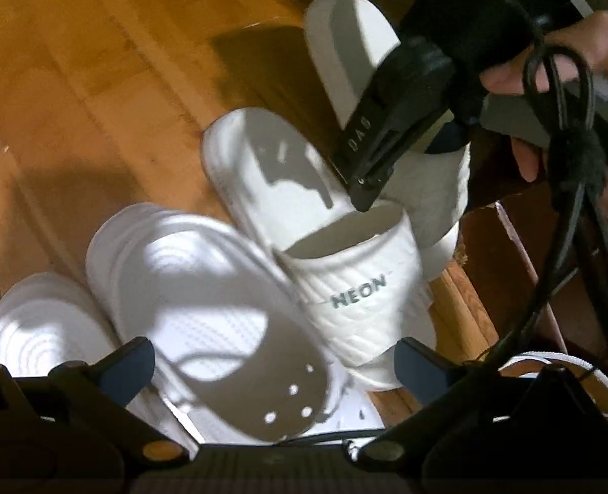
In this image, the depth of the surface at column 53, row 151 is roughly 0.23 metres.
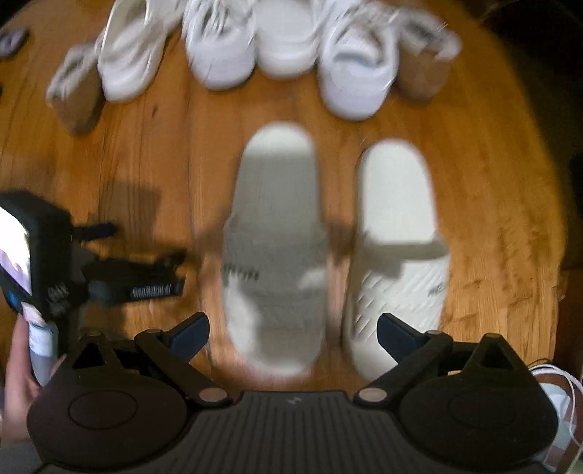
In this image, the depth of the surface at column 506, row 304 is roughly 0.30 metres.
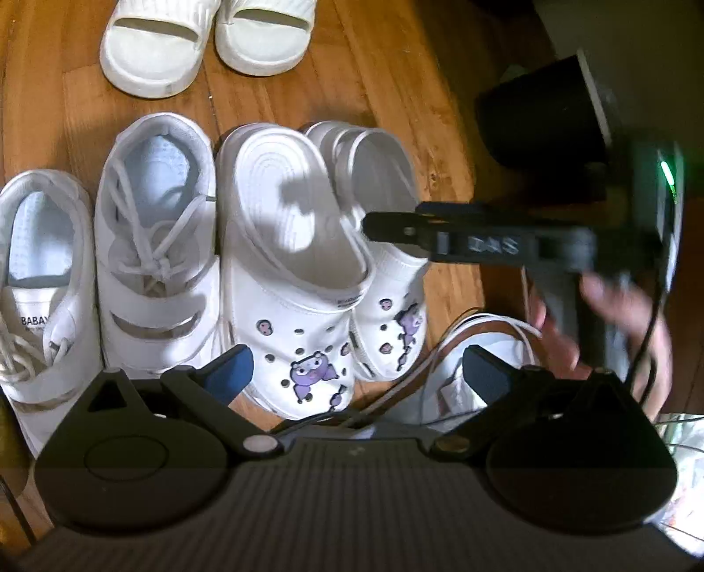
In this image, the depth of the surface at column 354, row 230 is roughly 0.26 metres.
